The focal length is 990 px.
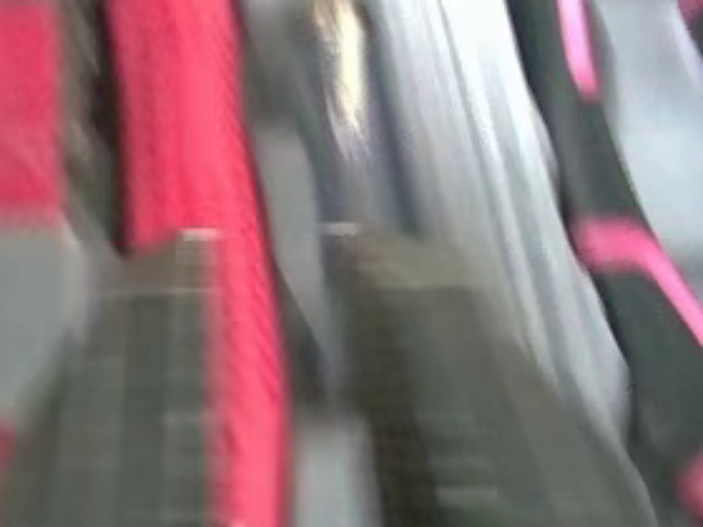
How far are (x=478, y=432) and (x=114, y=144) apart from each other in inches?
4.47

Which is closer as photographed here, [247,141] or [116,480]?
[116,480]

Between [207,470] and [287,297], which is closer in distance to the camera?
[207,470]

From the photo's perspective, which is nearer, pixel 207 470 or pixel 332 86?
pixel 207 470

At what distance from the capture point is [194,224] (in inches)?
6.04

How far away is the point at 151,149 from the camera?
0.160 m

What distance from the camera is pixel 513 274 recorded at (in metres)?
0.161

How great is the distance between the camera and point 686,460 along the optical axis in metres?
0.156

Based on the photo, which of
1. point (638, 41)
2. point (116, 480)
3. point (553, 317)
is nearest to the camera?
point (116, 480)

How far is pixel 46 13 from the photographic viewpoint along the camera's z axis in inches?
6.55

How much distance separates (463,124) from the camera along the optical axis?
0.561 ft

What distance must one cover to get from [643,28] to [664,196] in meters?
0.035

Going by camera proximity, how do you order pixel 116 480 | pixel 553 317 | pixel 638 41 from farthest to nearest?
pixel 638 41, pixel 553 317, pixel 116 480

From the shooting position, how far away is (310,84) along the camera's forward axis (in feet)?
0.581

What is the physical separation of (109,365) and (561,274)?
10.6cm

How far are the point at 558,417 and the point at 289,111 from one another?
0.114 metres

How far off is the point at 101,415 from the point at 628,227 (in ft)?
0.400

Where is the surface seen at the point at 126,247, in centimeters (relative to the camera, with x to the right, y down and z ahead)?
(-3.6, -0.3, 15.6)

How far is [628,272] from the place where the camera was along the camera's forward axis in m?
0.165

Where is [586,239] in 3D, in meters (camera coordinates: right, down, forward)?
(0.037, -0.004, 0.168)

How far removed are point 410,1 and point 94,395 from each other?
128 millimetres

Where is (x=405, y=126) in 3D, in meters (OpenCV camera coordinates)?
(0.009, -0.024, 0.170)

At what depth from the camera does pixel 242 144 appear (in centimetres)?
16.5
